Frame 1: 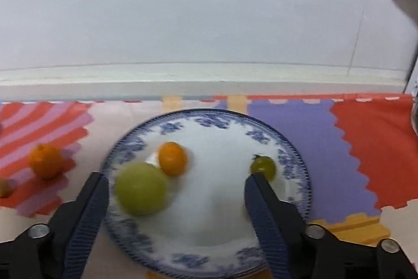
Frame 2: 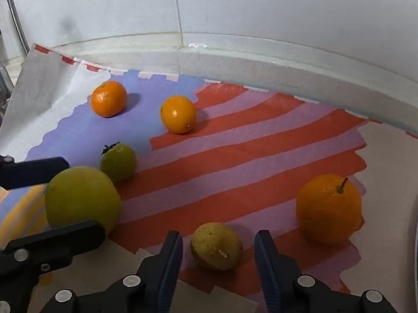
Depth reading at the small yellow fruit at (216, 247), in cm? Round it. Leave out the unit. 11
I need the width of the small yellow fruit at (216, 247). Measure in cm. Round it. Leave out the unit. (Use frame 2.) 3
